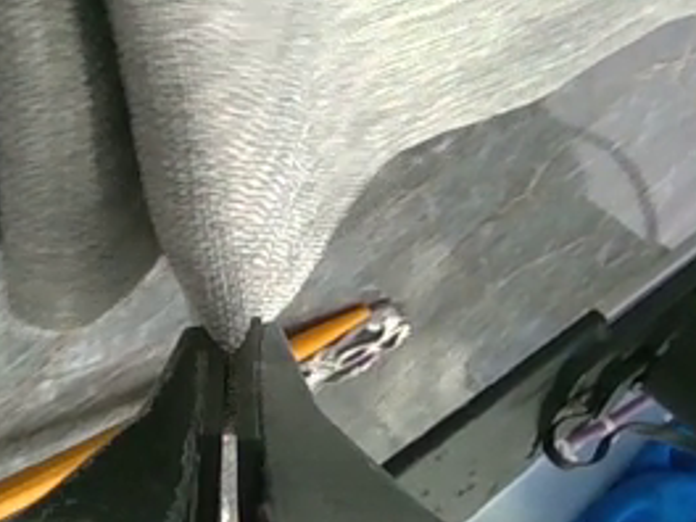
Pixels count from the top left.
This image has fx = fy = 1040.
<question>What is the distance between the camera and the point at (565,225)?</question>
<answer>Its depth is about 0.335 metres.</answer>
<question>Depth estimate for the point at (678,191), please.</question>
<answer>I'd say 0.419 metres.</answer>
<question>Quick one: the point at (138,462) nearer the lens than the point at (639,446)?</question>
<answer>yes</answer>
